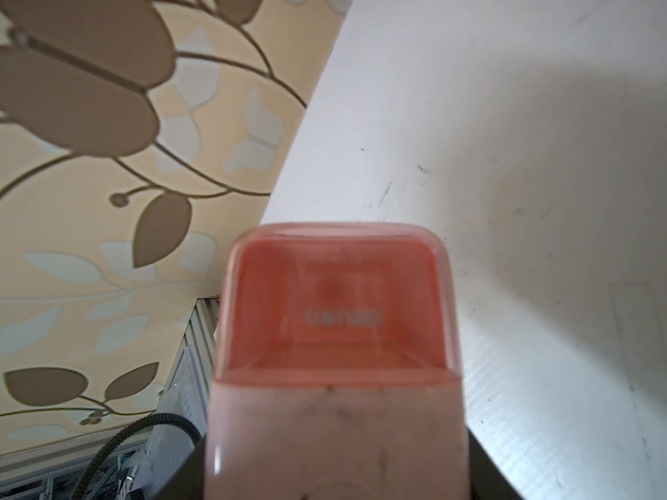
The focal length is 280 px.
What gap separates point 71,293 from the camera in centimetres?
32.8

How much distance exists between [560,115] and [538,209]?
43 millimetres

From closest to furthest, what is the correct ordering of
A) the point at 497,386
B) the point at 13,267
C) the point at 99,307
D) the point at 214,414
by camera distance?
the point at 214,414 < the point at 497,386 < the point at 13,267 < the point at 99,307

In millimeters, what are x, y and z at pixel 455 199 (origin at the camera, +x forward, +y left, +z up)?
(168, -71, 28)

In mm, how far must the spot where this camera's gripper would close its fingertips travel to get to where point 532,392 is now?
102

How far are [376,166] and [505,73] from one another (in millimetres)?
89

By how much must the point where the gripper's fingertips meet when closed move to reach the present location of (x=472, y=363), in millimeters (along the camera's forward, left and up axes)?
(57, -76, -6)

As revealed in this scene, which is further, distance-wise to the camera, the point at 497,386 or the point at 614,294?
the point at 497,386

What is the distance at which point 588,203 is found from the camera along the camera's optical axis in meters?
0.127

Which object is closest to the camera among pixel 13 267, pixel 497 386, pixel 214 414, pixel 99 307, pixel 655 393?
pixel 214 414

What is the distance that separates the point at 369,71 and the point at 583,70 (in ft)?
0.453

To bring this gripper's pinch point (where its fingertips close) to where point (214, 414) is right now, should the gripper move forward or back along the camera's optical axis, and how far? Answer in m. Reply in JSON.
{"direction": "back", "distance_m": 0.034}

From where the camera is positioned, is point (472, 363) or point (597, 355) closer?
point (597, 355)

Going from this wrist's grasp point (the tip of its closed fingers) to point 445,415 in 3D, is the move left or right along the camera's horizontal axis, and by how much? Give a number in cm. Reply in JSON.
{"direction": "right", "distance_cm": 2.7}

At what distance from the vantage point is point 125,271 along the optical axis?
0.348 meters

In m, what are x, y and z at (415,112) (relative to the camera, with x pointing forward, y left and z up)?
(0.192, -0.055, 0.087)

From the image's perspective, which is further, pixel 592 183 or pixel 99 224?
pixel 99 224

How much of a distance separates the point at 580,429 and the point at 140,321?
1.561 feet

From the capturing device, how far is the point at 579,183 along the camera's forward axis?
130mm

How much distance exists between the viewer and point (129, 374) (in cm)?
44.5

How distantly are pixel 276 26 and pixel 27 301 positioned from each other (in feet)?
1.306

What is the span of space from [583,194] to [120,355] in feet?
1.800

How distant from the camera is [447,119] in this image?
0.176 m

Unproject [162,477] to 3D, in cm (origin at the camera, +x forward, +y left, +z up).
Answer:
(6.2, 3.8, -4.7)

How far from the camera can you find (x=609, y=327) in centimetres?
11.8

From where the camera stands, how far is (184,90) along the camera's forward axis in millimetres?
282

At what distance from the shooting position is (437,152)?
178 mm
